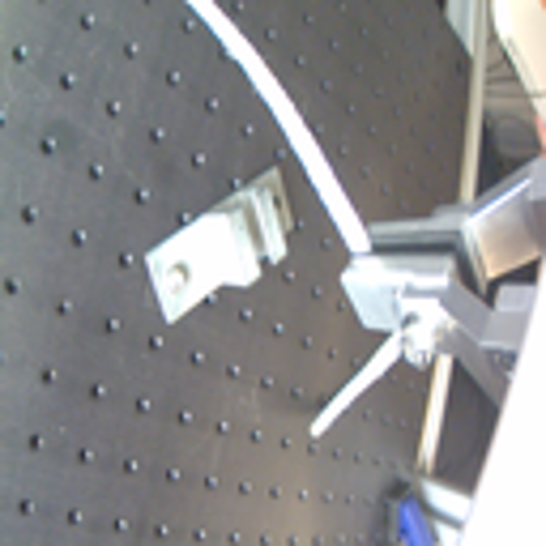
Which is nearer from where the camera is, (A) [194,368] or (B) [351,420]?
(A) [194,368]

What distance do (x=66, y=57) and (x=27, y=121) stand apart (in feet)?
0.095

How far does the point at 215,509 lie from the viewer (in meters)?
0.246

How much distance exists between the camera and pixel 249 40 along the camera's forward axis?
248 millimetres

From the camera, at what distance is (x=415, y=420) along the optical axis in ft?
1.194

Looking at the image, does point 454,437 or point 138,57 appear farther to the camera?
point 454,437

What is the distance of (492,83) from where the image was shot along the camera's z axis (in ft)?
1.633

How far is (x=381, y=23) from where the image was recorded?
1.051ft

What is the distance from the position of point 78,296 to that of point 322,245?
0.515ft

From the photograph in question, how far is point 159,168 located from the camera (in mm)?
219

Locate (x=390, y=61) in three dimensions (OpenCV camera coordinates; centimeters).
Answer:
(9.2, -12.4, 32.6)

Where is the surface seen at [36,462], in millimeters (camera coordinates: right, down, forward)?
(-108, 64, 185)

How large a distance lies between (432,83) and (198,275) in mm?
256

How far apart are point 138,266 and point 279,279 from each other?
8.7 centimetres

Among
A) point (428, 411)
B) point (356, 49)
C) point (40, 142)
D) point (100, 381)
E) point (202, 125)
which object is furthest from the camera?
point (428, 411)

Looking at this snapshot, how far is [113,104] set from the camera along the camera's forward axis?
20.3 cm

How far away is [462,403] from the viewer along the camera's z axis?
41.7cm

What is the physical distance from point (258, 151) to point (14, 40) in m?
0.137

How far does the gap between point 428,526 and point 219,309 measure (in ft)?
0.795

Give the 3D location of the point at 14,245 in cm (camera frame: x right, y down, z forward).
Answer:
(-11.1, -1.0, 17.8)

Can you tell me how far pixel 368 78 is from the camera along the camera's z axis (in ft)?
1.022

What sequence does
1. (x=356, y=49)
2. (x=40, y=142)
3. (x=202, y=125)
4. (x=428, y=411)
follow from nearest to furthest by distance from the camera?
(x=40, y=142) → (x=202, y=125) → (x=356, y=49) → (x=428, y=411)

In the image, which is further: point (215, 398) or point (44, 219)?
point (215, 398)
